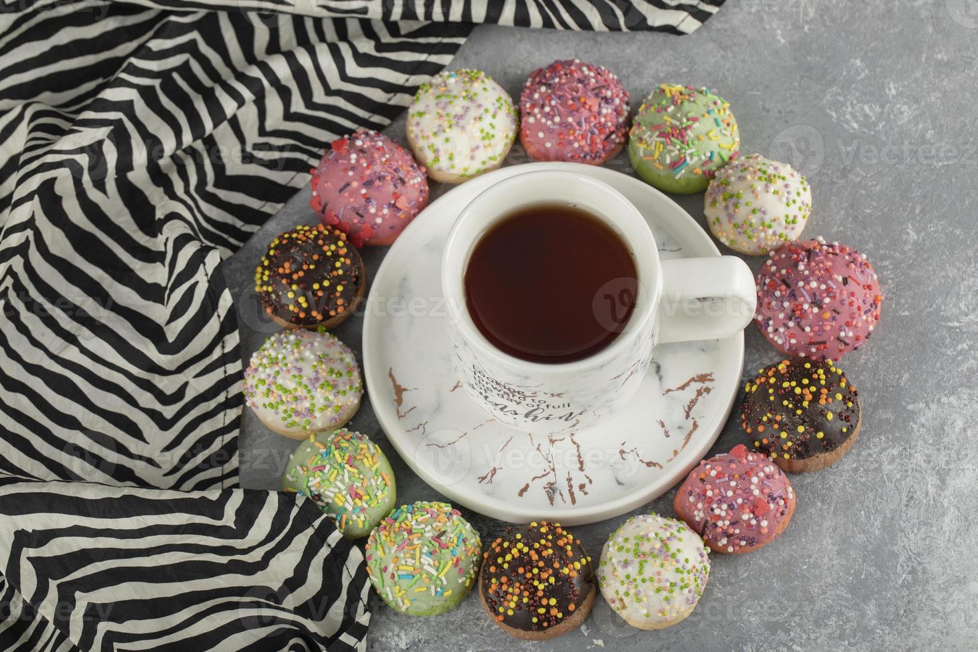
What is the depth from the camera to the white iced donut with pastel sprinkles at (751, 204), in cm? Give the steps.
Opposite edges: (703, 204), (812, 204)
Real size parallel to the image plane ≈ 4.5 cm
Size in pixels = 812 - 703 = 109 px
Focal length ≈ 1660 px
Distance = focal length * real size / size in pixels = 1660 * 4.5 / 109 = 68.5 cm
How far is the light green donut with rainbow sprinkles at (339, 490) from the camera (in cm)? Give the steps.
Opposite edges: (300, 444), (390, 512)
Real size parallel to the image plane ≈ 4.6 cm
Size in pixels = sqrt((390 - 300)^2 + (512 - 444)^2) = 113 px
Distance = focal length * real size / size in pixels = 1660 * 4.6 / 113 = 67.6 cm
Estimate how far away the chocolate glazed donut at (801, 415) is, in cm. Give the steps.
Opposite edges: (741, 415), (861, 415)
Real size parallel to the image plane ≈ 4.9 cm
Size in pixels = 861 - 741 = 120 px
Distance = focal length * real size / size in pixels = 1660 * 4.9 / 120 = 67.8 cm
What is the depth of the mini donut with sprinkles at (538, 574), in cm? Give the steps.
Opposite edges: (478, 580), (596, 580)
Real size parallel to the image plane ≈ 4.7 cm
Size in pixels = 596 - 478 = 118 px
Distance = focal length * real size / size in pixels = 1660 * 4.7 / 118 = 66.1 cm
